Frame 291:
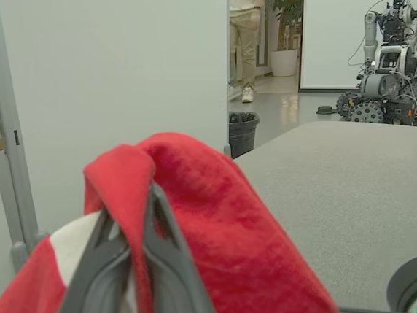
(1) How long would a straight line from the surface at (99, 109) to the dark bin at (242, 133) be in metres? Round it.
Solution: About 0.8 meters.
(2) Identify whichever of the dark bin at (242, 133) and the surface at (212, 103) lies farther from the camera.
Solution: The dark bin at (242, 133).
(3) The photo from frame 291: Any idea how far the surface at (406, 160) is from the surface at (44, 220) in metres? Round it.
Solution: About 0.8 meters.
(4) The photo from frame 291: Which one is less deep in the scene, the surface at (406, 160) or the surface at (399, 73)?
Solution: The surface at (406, 160).
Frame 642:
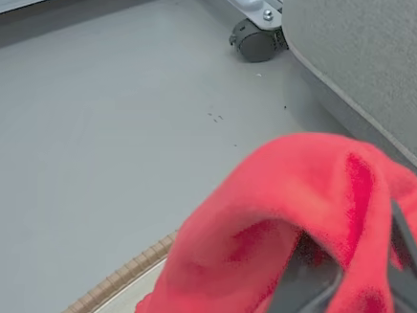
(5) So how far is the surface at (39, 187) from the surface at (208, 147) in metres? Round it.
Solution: About 0.2 meters.
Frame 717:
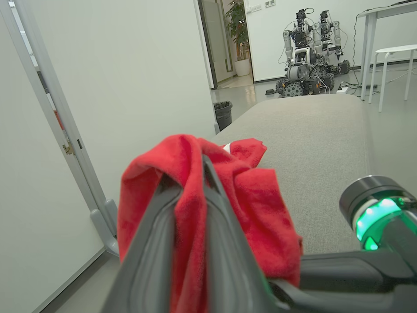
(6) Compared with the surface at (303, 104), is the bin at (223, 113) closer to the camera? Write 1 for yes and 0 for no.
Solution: 0
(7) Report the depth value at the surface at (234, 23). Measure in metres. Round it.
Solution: About 4.3 meters.
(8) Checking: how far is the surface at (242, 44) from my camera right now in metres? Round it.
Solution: About 4.4 meters.
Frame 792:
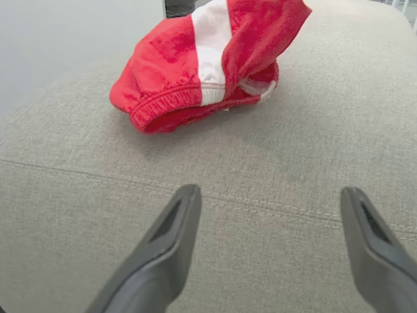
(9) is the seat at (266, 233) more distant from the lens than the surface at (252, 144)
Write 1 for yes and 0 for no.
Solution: 0
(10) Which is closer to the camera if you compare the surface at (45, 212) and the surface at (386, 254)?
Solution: The surface at (386, 254).
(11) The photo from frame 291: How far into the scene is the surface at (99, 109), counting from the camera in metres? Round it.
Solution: About 0.9 meters.
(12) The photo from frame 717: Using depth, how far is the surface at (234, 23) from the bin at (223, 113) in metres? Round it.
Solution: About 3.6 meters.
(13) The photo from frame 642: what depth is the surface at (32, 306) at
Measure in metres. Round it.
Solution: About 0.5 meters.
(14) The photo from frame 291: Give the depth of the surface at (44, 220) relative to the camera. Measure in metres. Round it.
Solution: About 0.8 meters.
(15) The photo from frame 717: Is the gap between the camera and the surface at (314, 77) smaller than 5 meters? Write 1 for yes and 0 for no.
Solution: 1
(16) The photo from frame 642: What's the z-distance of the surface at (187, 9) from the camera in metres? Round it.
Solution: About 0.8 meters.
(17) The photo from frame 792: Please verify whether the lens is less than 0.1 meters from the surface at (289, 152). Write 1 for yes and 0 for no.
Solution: 0
